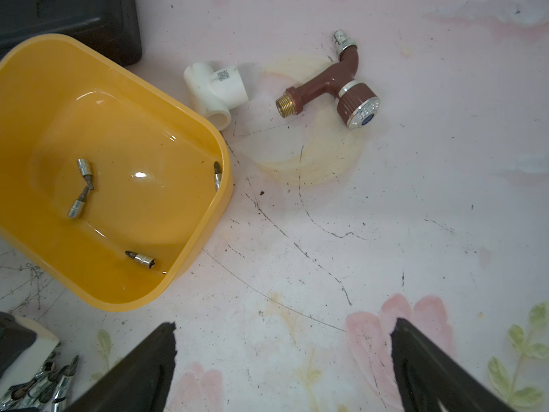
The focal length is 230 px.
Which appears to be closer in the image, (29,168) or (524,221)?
(524,221)

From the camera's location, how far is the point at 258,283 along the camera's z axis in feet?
0.791

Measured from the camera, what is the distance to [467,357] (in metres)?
0.219

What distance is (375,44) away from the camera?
0.270m

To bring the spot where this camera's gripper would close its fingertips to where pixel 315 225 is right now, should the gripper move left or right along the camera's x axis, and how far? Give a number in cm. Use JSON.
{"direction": "right", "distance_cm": 4.1}

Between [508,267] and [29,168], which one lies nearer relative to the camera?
[508,267]

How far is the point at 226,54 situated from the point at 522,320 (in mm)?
413

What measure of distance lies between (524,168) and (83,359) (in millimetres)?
497

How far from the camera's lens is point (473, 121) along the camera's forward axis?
0.820ft

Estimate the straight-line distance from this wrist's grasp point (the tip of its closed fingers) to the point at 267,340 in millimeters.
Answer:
156

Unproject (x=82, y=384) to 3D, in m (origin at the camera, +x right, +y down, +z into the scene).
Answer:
(-0.191, 0.165, 0.239)

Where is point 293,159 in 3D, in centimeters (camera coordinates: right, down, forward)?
(2.2, -4.9, 25.7)

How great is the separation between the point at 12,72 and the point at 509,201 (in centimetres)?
51.1

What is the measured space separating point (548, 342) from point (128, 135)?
47.7 cm

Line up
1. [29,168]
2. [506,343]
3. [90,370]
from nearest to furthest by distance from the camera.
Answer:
[506,343]
[90,370]
[29,168]

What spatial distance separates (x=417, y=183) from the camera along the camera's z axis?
0.244 m

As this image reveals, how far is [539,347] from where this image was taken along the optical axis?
0.707 ft

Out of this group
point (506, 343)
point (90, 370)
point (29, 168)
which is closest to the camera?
point (506, 343)

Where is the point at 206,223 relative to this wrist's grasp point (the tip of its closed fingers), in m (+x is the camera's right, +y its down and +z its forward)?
(-0.057, -0.036, 0.090)

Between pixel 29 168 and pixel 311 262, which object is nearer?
pixel 311 262

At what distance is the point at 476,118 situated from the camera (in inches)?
9.85

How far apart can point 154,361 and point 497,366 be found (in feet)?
0.987

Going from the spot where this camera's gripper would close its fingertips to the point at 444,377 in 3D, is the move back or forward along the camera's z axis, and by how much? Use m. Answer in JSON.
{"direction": "back", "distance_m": 0.031}

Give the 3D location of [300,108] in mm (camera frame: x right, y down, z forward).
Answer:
(28, -99, 247)

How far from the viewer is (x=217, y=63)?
0.279 metres

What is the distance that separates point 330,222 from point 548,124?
263 mm

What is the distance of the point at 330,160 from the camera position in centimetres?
25.4
